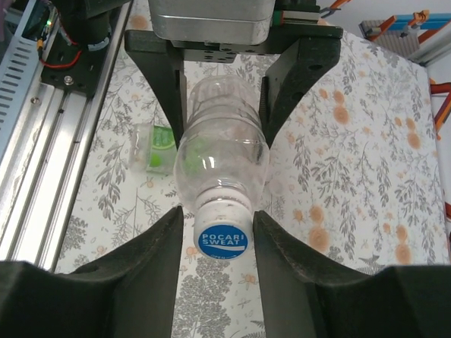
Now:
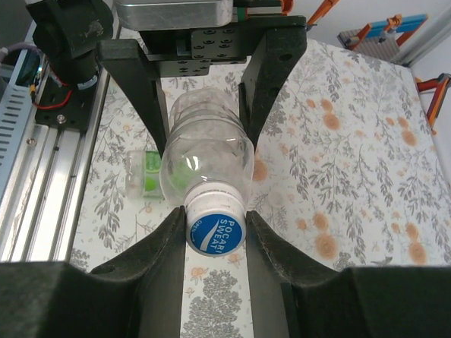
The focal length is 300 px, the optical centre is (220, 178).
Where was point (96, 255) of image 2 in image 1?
[94, 225]
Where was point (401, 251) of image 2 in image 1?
[388, 250]
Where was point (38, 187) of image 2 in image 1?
[40, 149]
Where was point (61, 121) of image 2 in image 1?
[68, 83]
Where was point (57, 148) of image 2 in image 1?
[62, 110]
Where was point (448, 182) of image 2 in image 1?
[443, 189]
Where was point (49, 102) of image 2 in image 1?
[57, 60]
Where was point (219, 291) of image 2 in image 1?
[211, 271]
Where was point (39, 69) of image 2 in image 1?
[48, 22]
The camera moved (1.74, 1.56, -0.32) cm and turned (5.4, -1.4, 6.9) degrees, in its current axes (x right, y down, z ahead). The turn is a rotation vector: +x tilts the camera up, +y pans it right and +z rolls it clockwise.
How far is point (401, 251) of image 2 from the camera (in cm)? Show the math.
Same point in image 1: (388, 250)
Lens distortion: small
With the camera's turn undone = (388, 250) rotated by (-5.4, 1.4, -6.9) degrees = (412, 260)
Shift in x = 412 − 401 = 11 px
Pixels from centre = 412 − 220 = 192 px
Depth = (focal length × move right − pixels from centre × move ahead) ÷ shift = (300 × 1.74 − 192 × (-0.32)) ÷ 11 = (522 − (-61.44)) ÷ 11 = 583.44 ÷ 11 = 53.0 cm
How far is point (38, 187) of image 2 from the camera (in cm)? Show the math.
Same point in image 1: (40, 149)
Lens distortion: small
With the camera's turn undone = (40, 149) rotated by (-5.4, 1.4, -6.9) degrees = (50, 199)
Shift in x = 50 − 38 = 12 px
Pixels from centre = 50 − 220 = -170 px
Depth = (focal length × move right − pixels from centre × move ahead) ÷ shift = (300 × 1.74 − (-170) × (-0.32)) ÷ 12 = (522 − 54.4) ÷ 12 = 467.6 ÷ 12 = 39.0 cm
